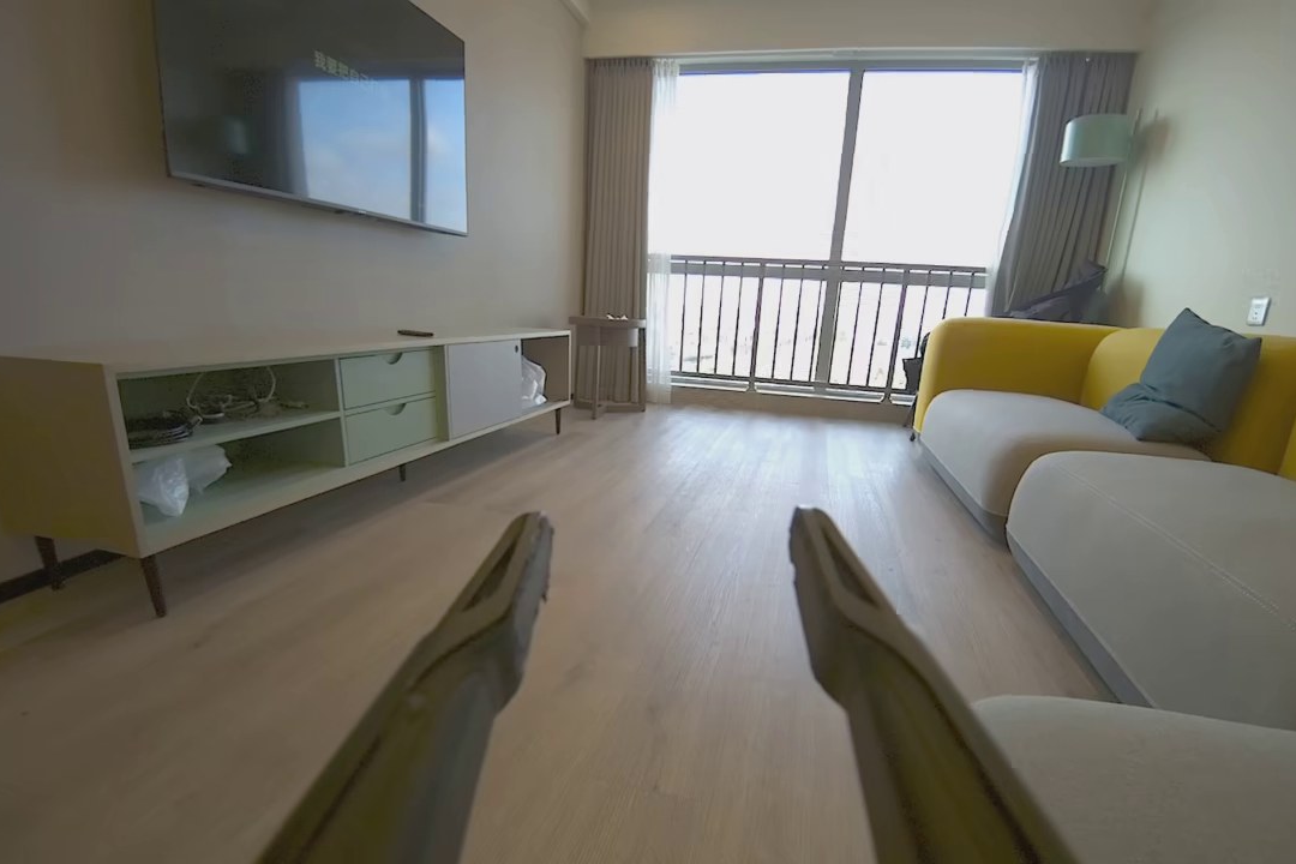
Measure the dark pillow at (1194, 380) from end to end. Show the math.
Physical size ≈ 33.8 cm
Endpoints: (1146, 441), (1234, 332)
Size in the image = √((1234 - 1146)² + (441 - 332)²) = 140 px
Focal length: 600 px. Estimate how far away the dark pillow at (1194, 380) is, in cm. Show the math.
Depth = focal length × physical size / size in the image = 600 × 33.8 / 140 = 144.9 cm
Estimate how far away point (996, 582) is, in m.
1.494
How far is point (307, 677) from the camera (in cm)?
101.2
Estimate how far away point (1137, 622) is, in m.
0.937
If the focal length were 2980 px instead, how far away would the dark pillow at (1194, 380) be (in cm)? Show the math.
Depth = focal length × physical size / size in the image = 2980 × 33.8 / 140 = 719.5 cm
